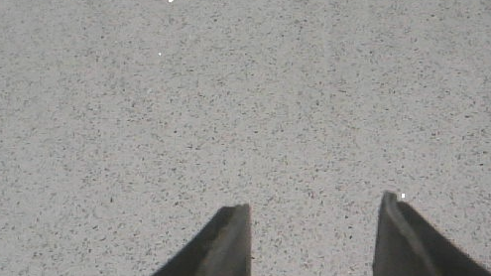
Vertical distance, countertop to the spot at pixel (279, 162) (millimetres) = 0
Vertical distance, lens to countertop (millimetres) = 307
